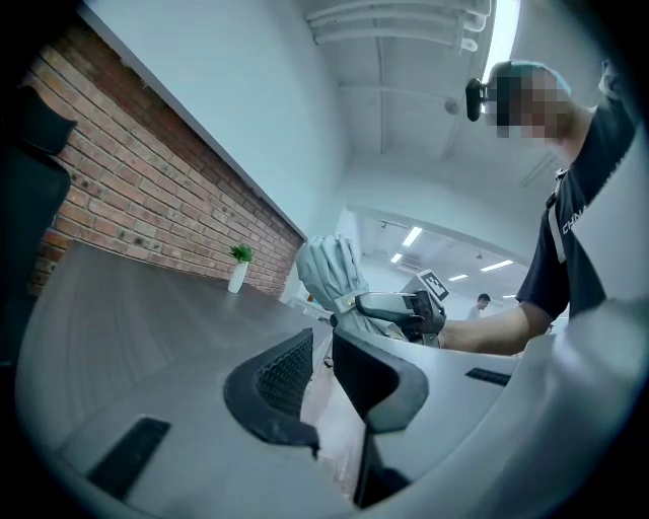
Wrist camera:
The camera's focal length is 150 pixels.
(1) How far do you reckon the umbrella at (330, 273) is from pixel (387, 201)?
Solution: roughly 2.04 m
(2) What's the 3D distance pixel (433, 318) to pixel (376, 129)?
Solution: roughly 2.52 m
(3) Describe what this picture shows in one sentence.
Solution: A person in a dark short-sleeved top reaches over a grey table with a gripper device and a pale folded fabric item, in a white room with a partly brick wall and a small potted plant.
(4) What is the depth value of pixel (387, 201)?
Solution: roughly 1.88 m
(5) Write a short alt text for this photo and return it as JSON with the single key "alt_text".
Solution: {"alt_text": "Fisheye view over a grey table where a person wearing a head-mounted device holds out a pale, pleated fabric item with a hand-held gripper."}
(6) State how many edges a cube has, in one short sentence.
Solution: A cube has 12 edges.
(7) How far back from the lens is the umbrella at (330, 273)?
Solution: roughly 0.19 m
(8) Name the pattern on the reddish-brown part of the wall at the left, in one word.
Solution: Brick
